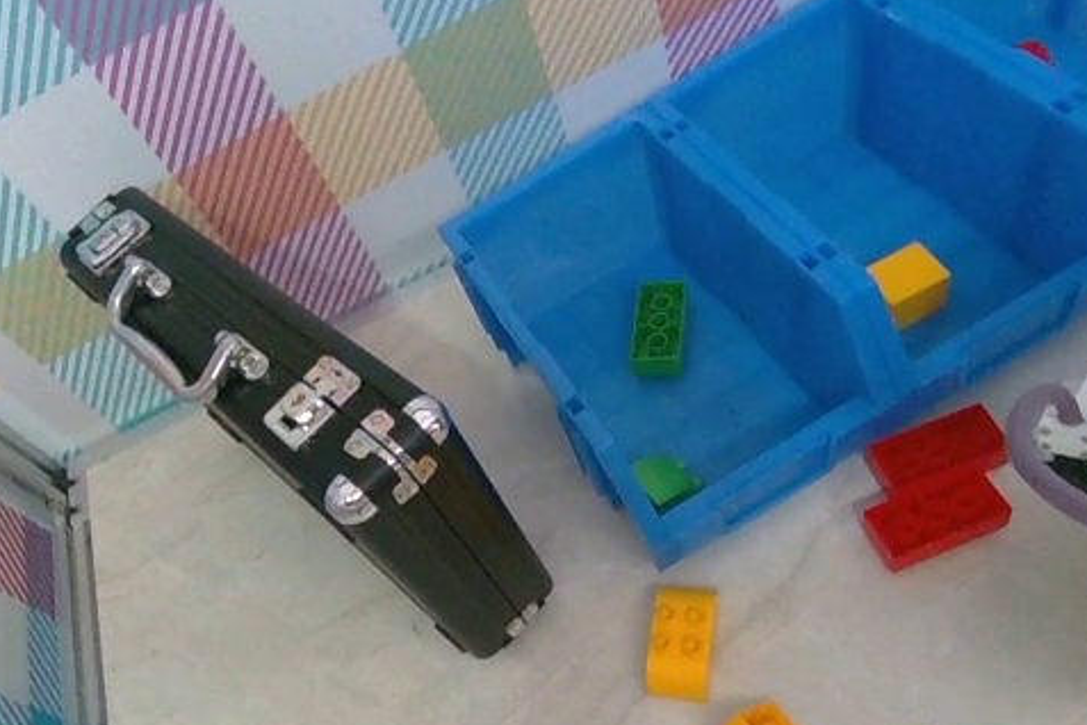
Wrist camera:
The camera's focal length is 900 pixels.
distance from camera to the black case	15 inches.
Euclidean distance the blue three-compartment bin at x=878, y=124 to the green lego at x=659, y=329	8 inches.
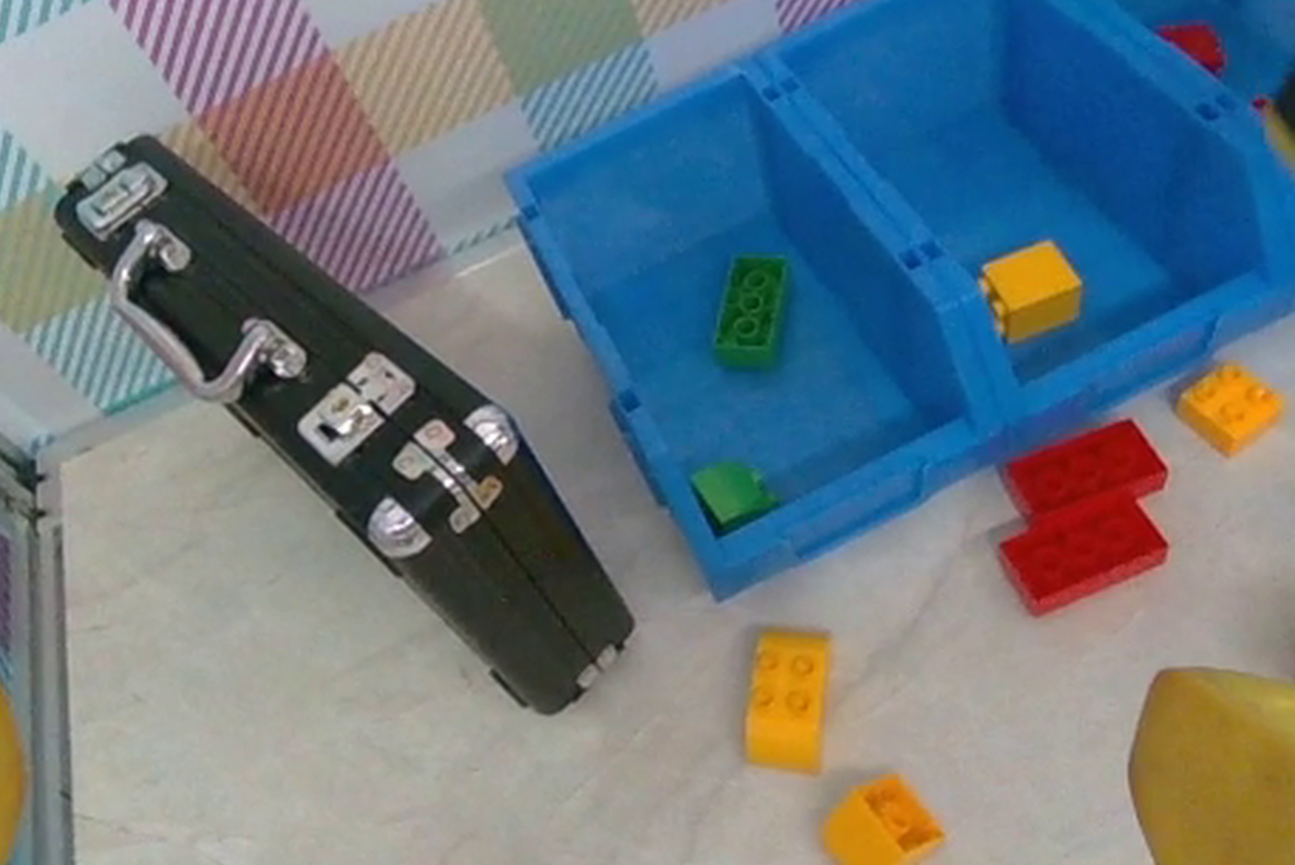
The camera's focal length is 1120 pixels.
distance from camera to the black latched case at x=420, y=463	15 inches.
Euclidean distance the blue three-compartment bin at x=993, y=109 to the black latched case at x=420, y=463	18 inches.
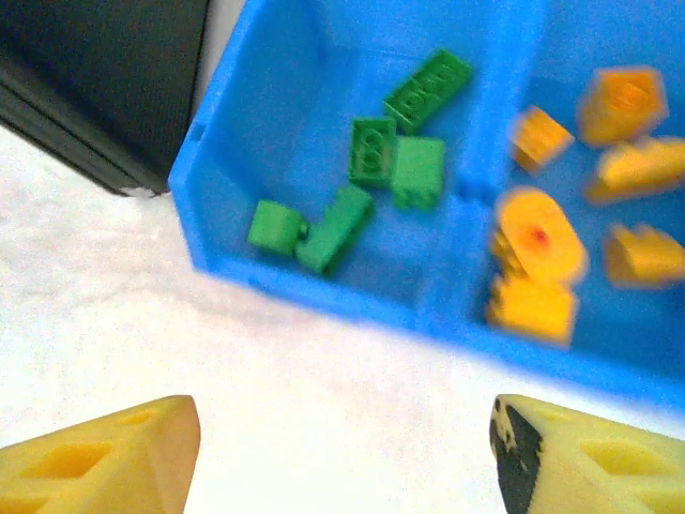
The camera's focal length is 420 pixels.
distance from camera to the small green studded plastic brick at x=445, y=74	12 inches.
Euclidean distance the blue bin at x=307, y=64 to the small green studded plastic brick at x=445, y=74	4 inches.
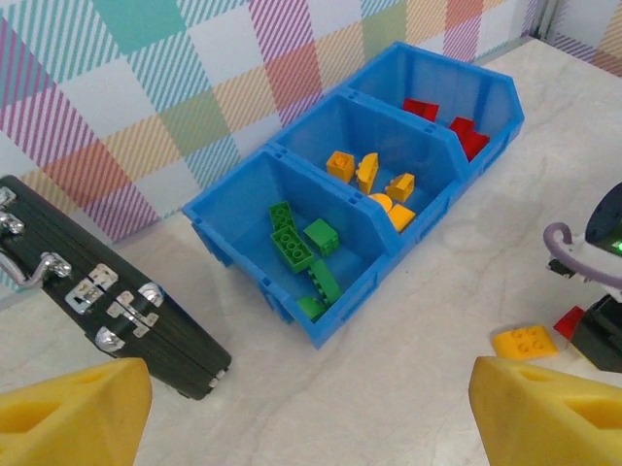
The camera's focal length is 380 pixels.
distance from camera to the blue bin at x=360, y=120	23 inches.
